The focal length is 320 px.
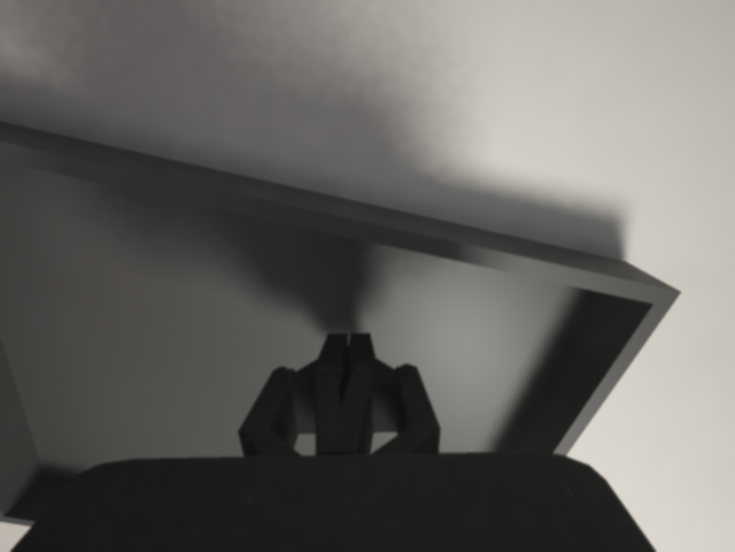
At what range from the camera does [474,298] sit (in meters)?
0.141

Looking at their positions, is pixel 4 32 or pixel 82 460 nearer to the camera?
pixel 4 32

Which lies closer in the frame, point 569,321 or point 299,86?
point 299,86

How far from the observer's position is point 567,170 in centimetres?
12.1

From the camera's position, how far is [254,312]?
0.149 meters

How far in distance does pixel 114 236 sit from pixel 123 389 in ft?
0.288

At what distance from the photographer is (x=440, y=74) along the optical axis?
110mm

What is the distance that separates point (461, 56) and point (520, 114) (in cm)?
2.9

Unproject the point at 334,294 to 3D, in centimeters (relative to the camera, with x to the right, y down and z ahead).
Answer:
(-1.4, 0.8, 14.3)

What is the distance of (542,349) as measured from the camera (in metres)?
0.151

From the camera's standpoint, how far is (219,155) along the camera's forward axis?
124 millimetres

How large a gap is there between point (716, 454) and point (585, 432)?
0.075 metres

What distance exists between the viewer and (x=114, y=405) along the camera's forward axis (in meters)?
0.177

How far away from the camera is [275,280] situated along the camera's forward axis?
0.464ft

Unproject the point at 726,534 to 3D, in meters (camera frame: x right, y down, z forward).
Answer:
(0.229, 0.164, 0.207)

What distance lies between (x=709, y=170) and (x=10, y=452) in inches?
13.99

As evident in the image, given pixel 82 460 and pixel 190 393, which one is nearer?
pixel 190 393

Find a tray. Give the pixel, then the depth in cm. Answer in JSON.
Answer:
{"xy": [250, 297], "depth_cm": 14.6}
